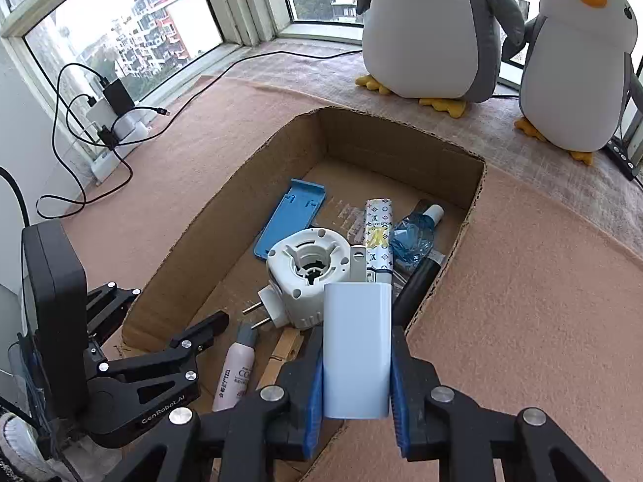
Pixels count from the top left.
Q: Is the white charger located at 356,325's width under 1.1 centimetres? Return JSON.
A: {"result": false}
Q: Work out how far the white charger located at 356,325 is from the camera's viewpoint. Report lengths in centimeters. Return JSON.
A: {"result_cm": 9.8}
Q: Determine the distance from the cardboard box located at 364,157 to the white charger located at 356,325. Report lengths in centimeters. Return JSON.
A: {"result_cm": 20.9}
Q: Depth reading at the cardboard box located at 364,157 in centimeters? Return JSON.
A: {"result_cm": 27.2}
